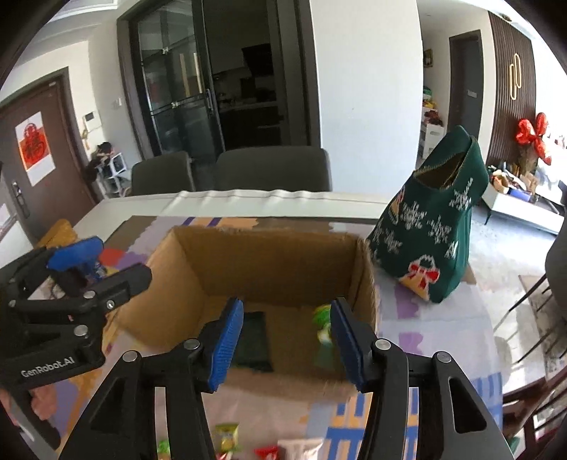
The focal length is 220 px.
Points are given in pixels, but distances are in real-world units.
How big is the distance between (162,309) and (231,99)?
3739 millimetres

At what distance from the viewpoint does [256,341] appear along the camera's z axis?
0.901 ft

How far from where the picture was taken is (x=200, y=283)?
0.32 m

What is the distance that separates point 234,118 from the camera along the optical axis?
9.726 feet

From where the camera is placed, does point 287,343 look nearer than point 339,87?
Yes

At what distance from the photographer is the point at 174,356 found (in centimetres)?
6.6

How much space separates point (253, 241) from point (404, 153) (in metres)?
1.27

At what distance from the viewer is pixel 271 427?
19.4 cm

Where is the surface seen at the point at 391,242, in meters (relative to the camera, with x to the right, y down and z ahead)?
(0.154, -0.002, 0.295)

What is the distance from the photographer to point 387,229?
302 millimetres

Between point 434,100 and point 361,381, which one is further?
point 434,100

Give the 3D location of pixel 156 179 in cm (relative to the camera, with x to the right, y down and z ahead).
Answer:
(-56.7, -28.2, 80.1)

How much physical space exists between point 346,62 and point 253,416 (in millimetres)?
1380

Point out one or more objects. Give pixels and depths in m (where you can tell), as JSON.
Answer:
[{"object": "open cardboard box", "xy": [276, 262], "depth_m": 0.257}, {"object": "dark green packet", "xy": [253, 339], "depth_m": 0.277}, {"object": "blurred light green snack", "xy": [324, 321]}]

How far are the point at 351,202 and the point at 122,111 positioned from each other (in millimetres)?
2050

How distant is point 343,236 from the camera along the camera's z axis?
0.21 metres

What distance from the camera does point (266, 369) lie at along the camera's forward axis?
24.5 centimetres

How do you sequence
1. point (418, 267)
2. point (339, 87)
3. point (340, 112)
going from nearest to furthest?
point (418, 267) → point (339, 87) → point (340, 112)
